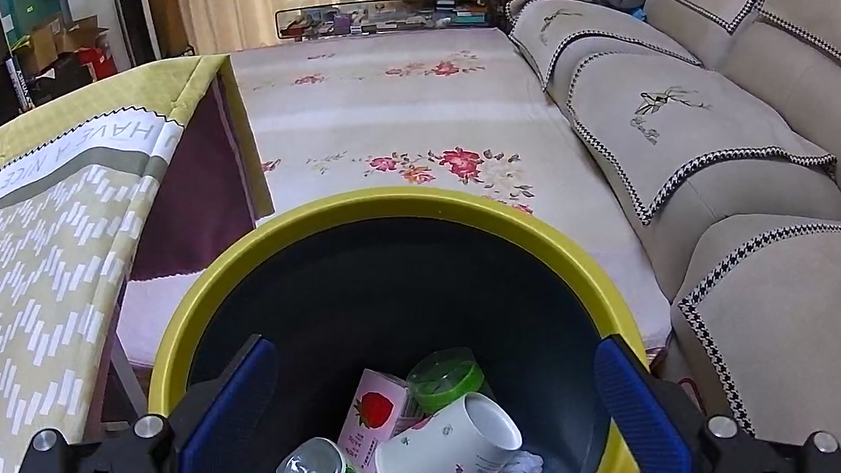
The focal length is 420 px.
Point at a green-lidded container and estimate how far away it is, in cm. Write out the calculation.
Position in the image: (446, 378)
Edges: (411, 394), (476, 361)
Apparent size = √((476 - 411)² + (394 - 361)²) = 73 px
Physical size ≈ 5.5 cm
Depth = focal length × physical size / apparent size = 420 × 5.5 / 73 = 31.6 cm
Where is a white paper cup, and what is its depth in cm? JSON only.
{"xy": [446, 456], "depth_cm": 23.8}
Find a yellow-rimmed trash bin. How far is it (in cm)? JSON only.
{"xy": [372, 201], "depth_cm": 25.2}
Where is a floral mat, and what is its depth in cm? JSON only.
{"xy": [405, 110], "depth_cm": 137.9}
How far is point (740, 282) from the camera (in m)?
0.492
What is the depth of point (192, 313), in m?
0.188
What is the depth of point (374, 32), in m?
2.133
